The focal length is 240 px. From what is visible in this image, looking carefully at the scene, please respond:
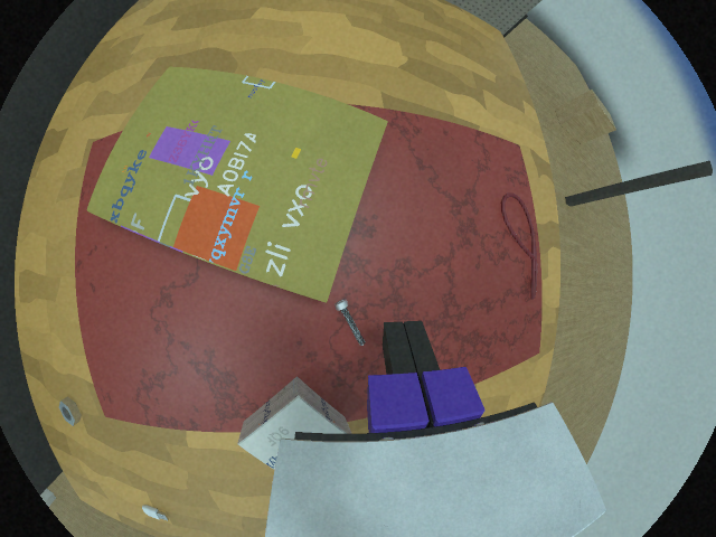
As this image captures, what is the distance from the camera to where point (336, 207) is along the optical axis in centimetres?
15.2

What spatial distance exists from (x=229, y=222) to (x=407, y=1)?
43.4 centimetres

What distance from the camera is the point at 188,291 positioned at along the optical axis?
0.143 metres

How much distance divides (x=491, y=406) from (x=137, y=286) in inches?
13.94

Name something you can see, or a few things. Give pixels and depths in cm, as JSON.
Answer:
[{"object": "bolt", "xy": [349, 320], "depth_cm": 16.6}, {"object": "book", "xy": [242, 176], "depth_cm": 13.6}, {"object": "box", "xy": [288, 420], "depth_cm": 12.7}]

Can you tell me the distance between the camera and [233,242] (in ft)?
0.440

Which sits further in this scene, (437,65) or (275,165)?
(437,65)

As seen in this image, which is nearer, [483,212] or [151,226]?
[151,226]

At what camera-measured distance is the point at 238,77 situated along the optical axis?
13.4 cm

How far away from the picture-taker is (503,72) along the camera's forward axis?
0.820 feet

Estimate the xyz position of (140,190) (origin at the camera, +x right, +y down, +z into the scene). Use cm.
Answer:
(-15.1, -5.4, 11.5)

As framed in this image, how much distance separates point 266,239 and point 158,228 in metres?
0.078

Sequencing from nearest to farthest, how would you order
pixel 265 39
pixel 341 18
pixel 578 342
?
pixel 265 39 < pixel 341 18 < pixel 578 342

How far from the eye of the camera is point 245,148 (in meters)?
0.137

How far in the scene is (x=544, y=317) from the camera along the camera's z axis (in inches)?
9.31

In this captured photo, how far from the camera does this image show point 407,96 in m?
0.195

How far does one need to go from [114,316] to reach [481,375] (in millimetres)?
336

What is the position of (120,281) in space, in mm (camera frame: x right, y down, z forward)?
(-186, 10, 125)
